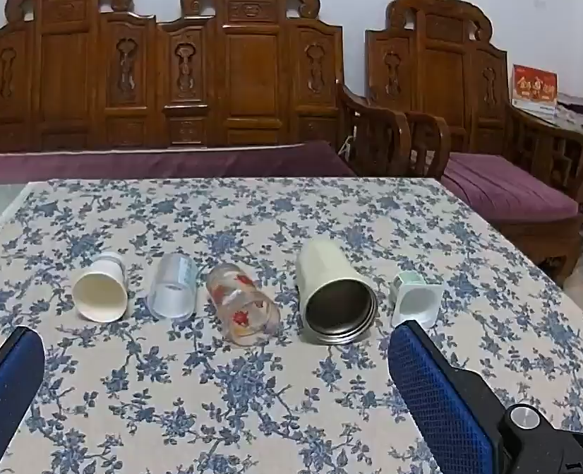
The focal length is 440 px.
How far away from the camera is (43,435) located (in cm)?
33.8

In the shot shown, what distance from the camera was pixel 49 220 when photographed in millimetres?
711

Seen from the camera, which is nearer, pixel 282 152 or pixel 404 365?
pixel 404 365

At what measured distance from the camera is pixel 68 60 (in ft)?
4.473

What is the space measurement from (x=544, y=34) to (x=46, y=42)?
88.03 inches

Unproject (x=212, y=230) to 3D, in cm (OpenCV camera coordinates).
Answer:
(-13.7, -1.1, 74.2)

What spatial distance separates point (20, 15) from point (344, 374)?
1.671m

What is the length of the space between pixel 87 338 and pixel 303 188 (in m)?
0.591

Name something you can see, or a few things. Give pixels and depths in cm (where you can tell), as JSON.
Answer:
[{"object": "pale green steel tumbler", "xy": [335, 300], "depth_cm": 54.0}, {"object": "clear plastic cup", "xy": [174, 286]}, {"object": "white paper cup", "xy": [100, 289], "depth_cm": 49.0}, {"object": "small mint cup", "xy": [416, 297], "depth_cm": 54.7}, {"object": "floral tablecloth", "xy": [219, 433], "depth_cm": 38.4}]

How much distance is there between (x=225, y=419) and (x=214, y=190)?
579 millimetres

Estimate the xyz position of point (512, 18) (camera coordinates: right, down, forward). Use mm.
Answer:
(1072, -965, 1648)

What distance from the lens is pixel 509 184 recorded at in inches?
54.01

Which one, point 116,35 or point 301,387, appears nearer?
point 301,387

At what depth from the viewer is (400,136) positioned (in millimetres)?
1089

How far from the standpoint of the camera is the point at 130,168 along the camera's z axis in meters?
1.286

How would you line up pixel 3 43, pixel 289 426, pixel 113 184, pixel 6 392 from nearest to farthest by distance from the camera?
1. pixel 6 392
2. pixel 289 426
3. pixel 113 184
4. pixel 3 43

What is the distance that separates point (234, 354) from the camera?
48.6 cm

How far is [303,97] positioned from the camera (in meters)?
1.577
